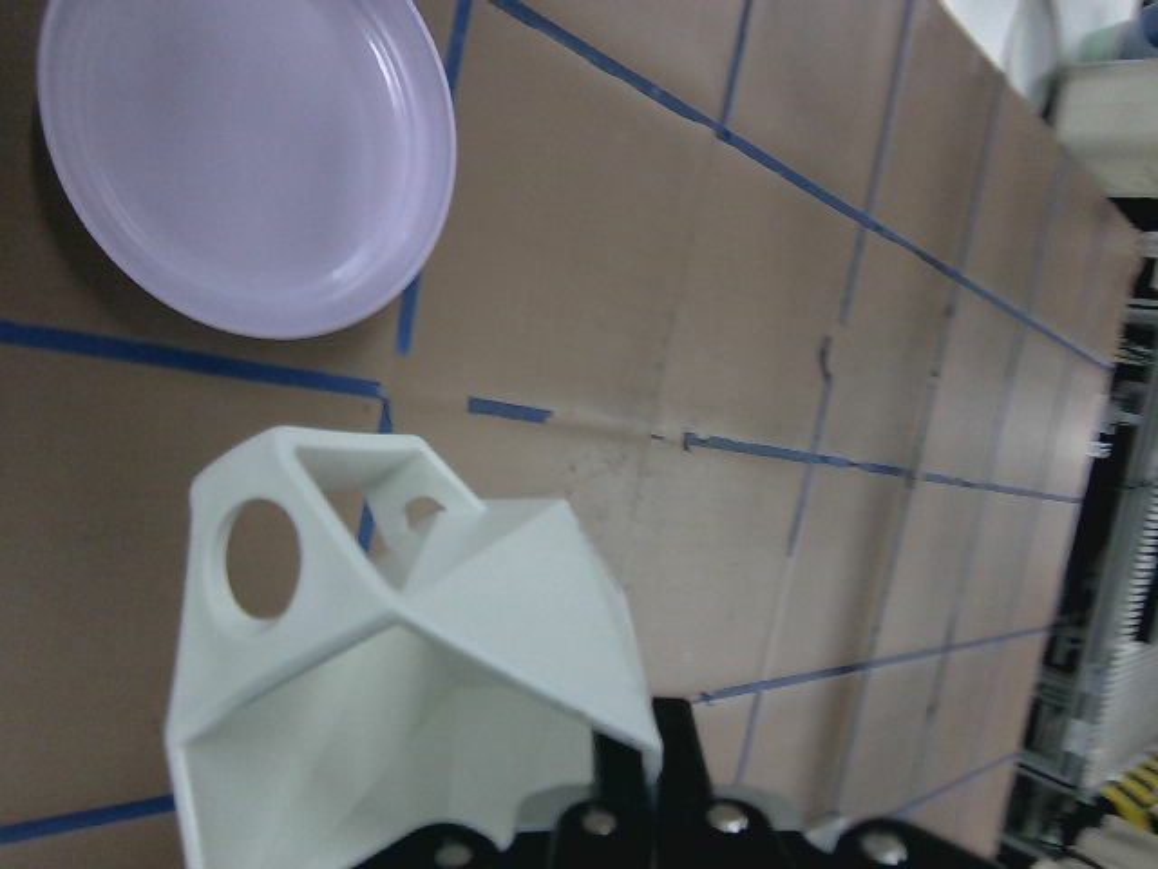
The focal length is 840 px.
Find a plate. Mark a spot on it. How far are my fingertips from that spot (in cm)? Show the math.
Where the fingertips would meet: at (648, 738), depth ≈ 16.0 cm
Plate: at (250, 152), depth ≈ 40.8 cm
Ahead = object depth - fingertip depth = 40.8 - 16.0 = 24.8 cm
Right of the fingertips ≈ -17.6 cm
Down from the fingertips ≈ -19.5 cm
Straight-line distance = √(ahead² + right² + down²) = √(24.8² + (-17.6)² + (-19.5)²) = 36.1 cm
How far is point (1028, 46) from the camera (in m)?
1.048
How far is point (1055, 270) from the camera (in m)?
1.200
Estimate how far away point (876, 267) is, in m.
0.849
